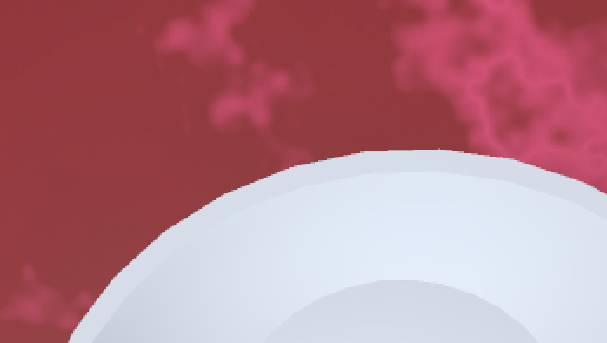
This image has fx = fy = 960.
Question: Quick one: depth of the spot at (174,51)?
Answer: 0.158m

Question: What distance separates the spot at (546,30) from the camera?
Answer: 0.155m

Question: Say how far the spot at (174,51) is from the spot at (531,148).
Answer: 0.061m

Question: From this vantage point, how far off is the spot at (46,91)?
Answer: 0.160m

